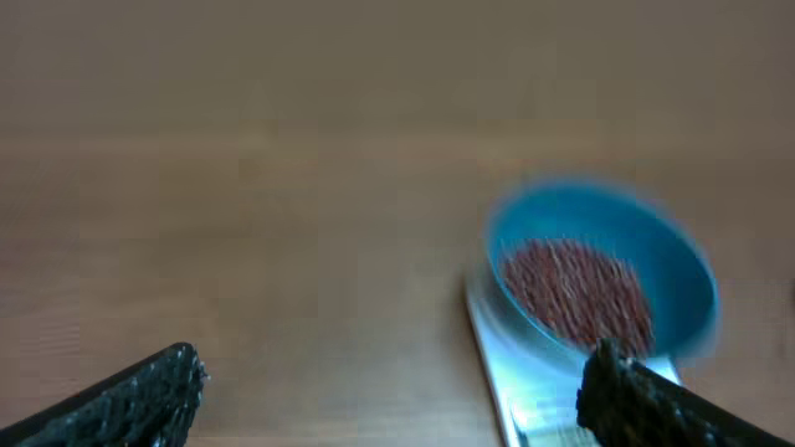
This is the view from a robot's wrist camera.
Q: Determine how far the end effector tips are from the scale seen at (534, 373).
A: The scale seen at (534, 373) is 259 millimetres away.
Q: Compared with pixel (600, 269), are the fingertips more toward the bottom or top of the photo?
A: The fingertips are nearer the bottom of the photo than pixel (600, 269).
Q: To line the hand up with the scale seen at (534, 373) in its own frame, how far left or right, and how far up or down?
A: It's 107 millimetres right and 171 millimetres down.
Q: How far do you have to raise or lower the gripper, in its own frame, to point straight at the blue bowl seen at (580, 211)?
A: Shift 79 millimetres down.
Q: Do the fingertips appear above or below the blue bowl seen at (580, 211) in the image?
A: In the image, the fingertips are below the blue bowl seen at (580, 211).
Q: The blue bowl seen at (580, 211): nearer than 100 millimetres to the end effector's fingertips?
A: no
